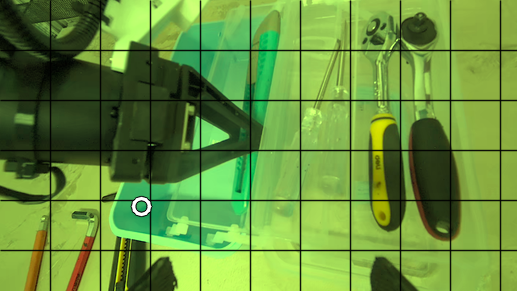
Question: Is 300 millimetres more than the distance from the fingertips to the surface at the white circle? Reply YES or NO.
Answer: YES

